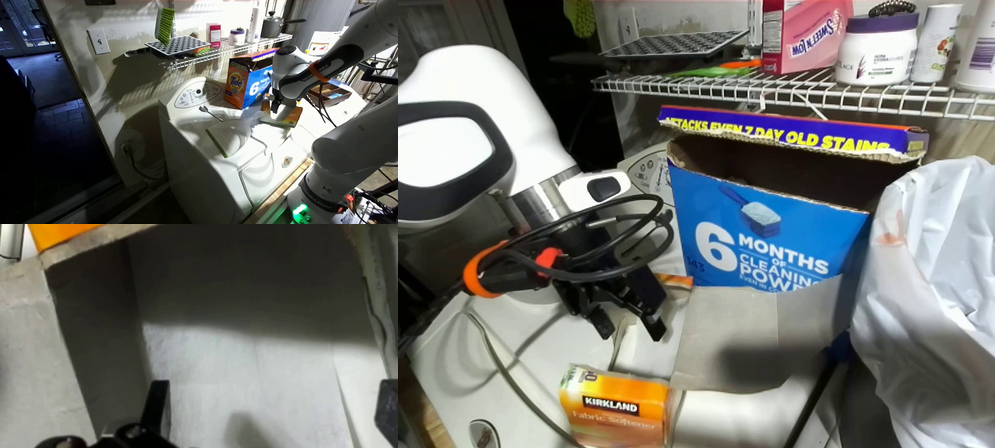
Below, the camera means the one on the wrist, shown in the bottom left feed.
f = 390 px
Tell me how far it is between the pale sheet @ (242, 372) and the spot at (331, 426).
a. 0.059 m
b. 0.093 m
a. 0.059 m

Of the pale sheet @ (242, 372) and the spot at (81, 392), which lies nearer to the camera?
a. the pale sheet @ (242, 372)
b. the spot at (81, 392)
b. the spot at (81, 392)

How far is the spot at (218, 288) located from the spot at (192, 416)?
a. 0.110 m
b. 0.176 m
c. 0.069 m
c. 0.069 m

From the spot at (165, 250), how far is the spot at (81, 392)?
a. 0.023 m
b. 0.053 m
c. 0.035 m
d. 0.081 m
d. 0.081 m

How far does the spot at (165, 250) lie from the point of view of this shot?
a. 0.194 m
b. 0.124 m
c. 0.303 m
a. 0.194 m

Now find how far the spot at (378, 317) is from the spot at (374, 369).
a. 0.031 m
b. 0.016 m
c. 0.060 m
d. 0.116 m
a. 0.031 m

